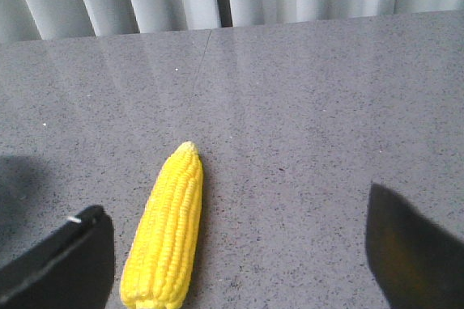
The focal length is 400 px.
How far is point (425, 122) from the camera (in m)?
0.449
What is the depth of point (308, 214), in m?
0.367
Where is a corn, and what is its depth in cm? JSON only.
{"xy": [157, 272], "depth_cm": 29.0}
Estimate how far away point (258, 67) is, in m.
0.586
